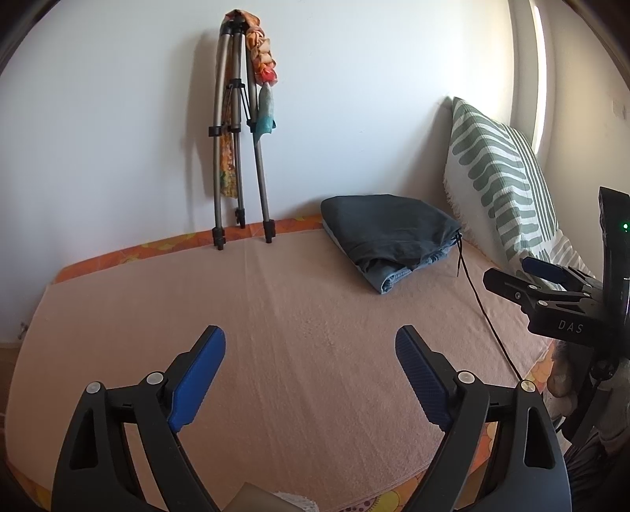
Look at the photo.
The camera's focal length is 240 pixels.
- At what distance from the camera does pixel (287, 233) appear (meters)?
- 0.550m
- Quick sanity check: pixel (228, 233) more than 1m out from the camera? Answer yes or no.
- no
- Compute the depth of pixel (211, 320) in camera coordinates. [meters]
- 0.329m
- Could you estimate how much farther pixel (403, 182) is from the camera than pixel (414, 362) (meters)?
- 0.604m
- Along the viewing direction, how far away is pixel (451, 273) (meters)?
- 0.467m
